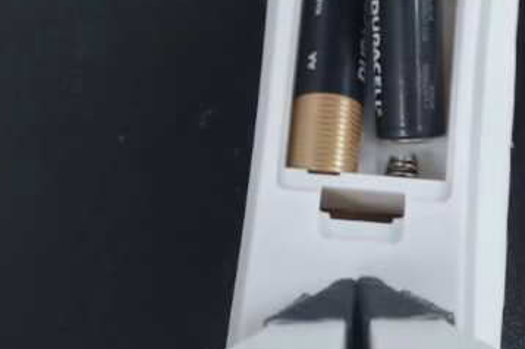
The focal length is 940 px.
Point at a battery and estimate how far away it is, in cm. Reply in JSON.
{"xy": [332, 46], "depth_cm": 19.8}
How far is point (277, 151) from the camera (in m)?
0.194
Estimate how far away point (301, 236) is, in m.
0.188
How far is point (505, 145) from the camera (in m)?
0.211
